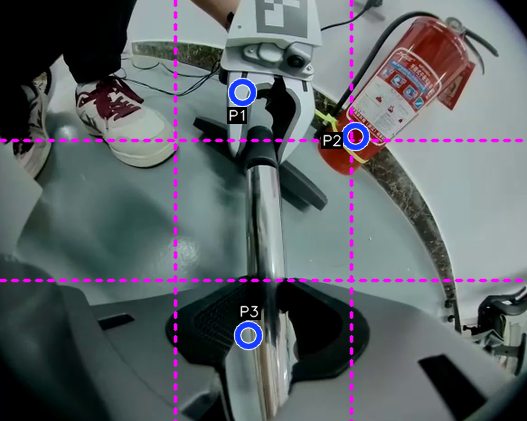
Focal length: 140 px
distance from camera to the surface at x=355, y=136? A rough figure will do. 10 inches
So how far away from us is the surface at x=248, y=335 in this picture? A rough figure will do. 6 inches
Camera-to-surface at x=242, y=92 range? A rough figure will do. 5 inches
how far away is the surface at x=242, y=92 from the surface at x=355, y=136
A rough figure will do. 10 inches
